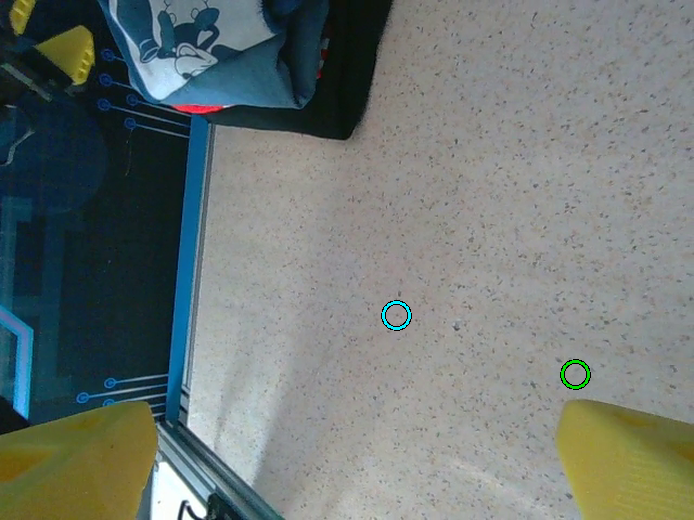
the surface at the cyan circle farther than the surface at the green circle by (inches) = 4
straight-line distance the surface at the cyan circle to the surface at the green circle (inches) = 6
